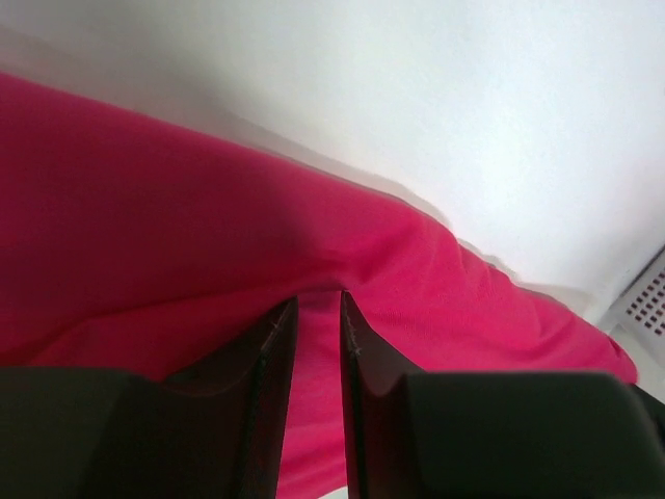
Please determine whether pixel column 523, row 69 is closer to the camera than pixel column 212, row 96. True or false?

False

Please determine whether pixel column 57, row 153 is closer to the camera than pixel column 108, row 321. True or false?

True

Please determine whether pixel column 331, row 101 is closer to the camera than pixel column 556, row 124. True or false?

True

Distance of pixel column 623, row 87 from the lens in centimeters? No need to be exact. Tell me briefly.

The range from the camera to pixel column 623, row 87 is 21 cm.

